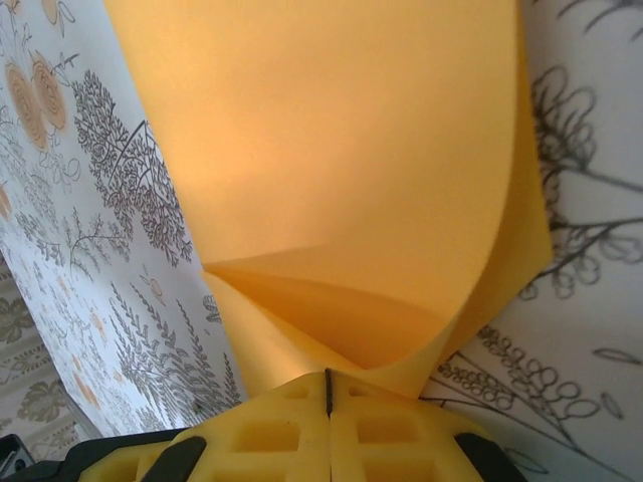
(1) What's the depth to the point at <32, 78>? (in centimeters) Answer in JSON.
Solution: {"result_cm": 16.4}
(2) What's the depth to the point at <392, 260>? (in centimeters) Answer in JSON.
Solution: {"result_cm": 6.8}
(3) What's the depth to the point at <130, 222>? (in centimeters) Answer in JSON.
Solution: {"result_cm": 14.7}
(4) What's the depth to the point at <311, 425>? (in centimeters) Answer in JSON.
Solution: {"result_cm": 6.6}
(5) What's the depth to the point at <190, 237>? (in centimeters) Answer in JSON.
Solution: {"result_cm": 11.8}
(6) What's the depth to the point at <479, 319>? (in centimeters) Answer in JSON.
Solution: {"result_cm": 6.1}
